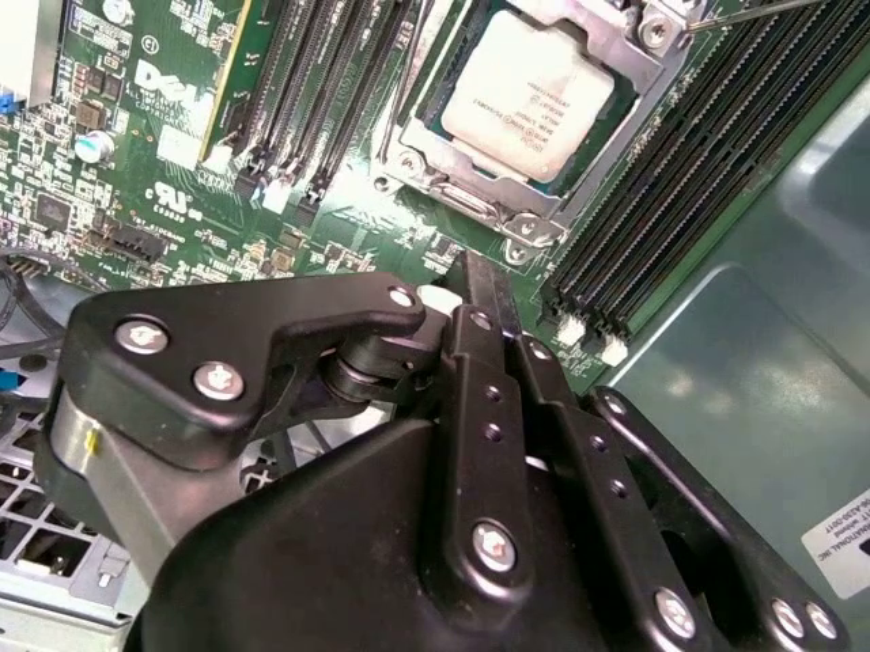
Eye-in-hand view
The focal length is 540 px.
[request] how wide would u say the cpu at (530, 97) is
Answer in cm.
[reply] About 4.4 cm.
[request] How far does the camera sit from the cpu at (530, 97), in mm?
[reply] About 166 mm.
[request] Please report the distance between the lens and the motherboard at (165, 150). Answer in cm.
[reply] About 18.5 cm.
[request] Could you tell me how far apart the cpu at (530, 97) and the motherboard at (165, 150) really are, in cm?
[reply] About 12.5 cm.
